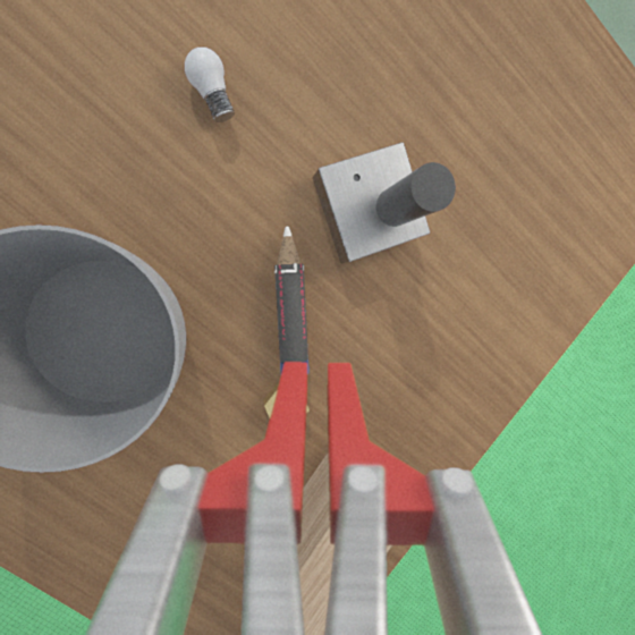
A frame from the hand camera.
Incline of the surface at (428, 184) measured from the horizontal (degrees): 0°
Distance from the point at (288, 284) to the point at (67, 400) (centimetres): 15.0 cm
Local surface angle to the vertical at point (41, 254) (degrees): 7°
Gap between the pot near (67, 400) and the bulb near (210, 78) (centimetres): 9.6 cm
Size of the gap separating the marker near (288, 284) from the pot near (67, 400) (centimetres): 5.7 cm
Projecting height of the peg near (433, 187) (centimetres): 5.2 cm
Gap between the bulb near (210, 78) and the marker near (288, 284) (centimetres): 7.4 cm
